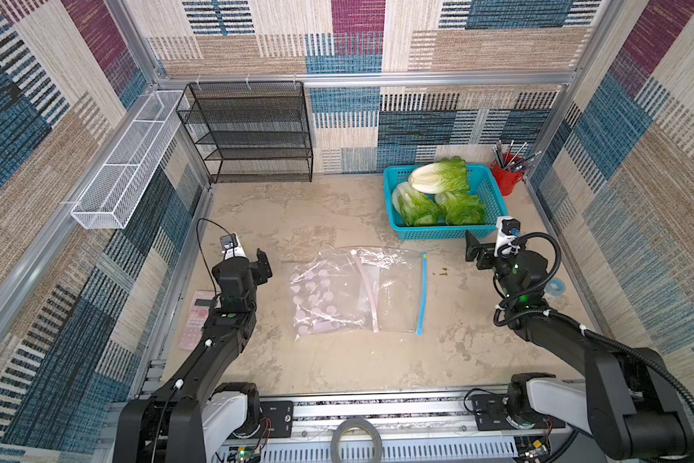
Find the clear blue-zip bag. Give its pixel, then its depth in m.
(394, 282), 0.955 m
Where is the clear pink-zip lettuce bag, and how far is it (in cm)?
(337, 289), 93.0 cm
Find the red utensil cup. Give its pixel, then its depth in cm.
(505, 175), 110.0 cm
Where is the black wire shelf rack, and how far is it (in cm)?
(248, 130), 111.3 cm
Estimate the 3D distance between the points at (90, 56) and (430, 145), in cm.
96.3
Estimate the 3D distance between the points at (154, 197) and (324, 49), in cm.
63.5
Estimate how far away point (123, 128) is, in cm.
80.4
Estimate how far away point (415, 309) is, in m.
0.897
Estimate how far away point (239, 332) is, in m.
0.606
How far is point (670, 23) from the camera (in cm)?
68.8
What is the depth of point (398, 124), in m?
1.111
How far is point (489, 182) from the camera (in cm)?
107.8
